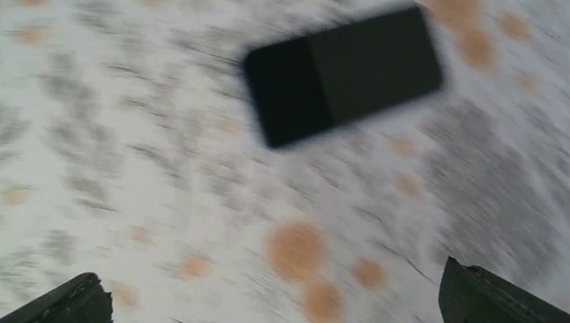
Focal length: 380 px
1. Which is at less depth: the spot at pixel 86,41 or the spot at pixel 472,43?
The spot at pixel 86,41.
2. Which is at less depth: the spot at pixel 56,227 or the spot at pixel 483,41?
The spot at pixel 56,227.
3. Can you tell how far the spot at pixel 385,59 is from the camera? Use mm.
266 mm.
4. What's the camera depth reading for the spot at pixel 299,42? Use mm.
253 mm.
